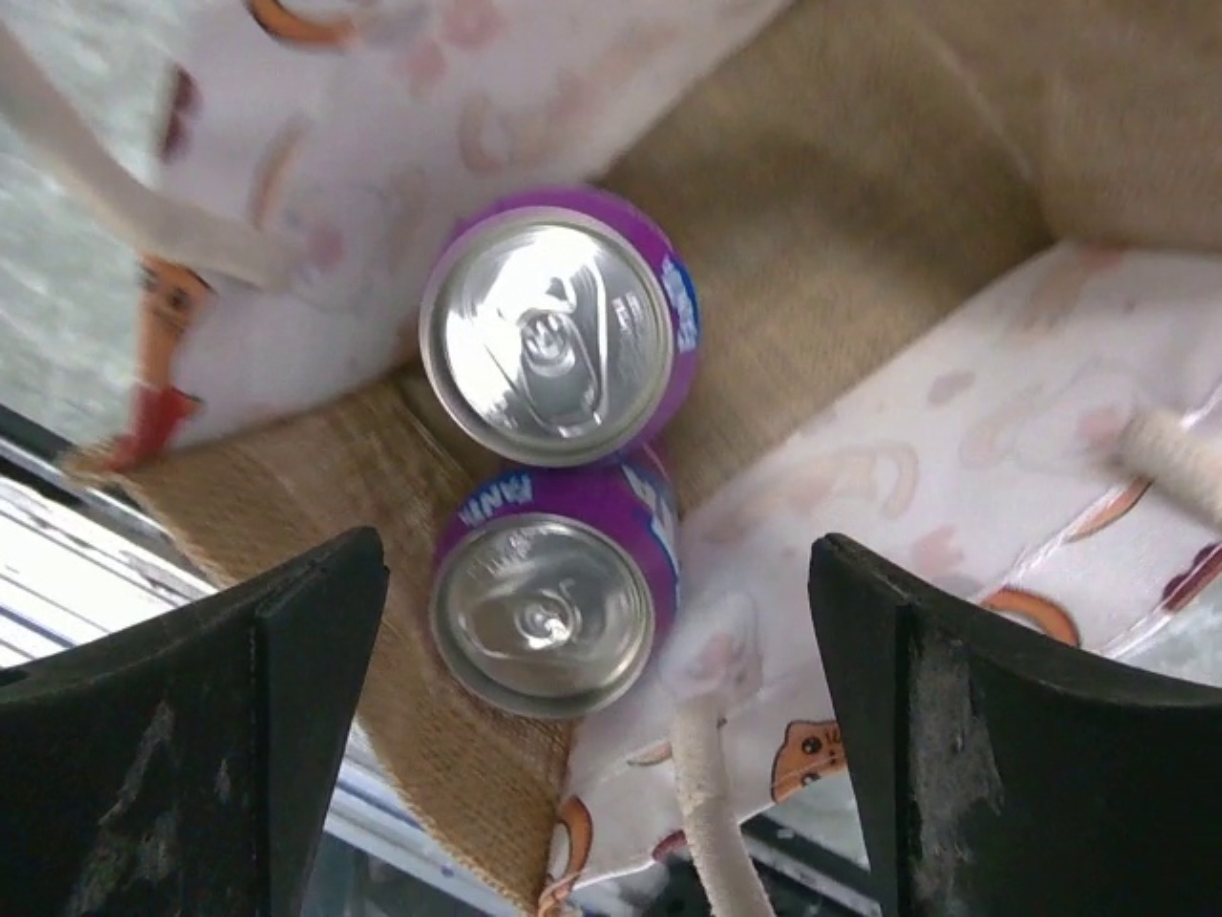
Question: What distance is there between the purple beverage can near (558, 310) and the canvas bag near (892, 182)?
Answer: 15.0cm

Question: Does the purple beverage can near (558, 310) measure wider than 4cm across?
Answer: yes

